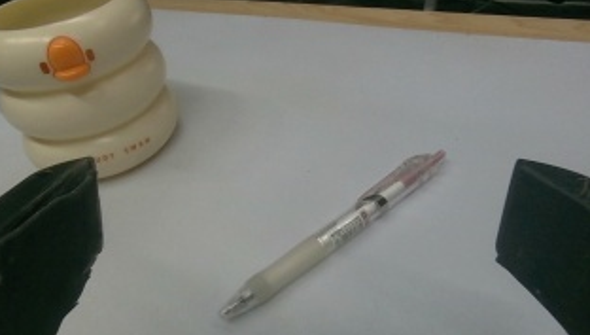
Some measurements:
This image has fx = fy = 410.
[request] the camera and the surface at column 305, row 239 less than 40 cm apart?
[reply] Yes.
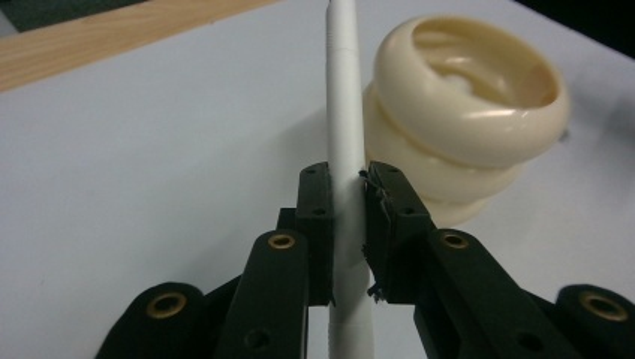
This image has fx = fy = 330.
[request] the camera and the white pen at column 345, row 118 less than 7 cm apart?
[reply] No.
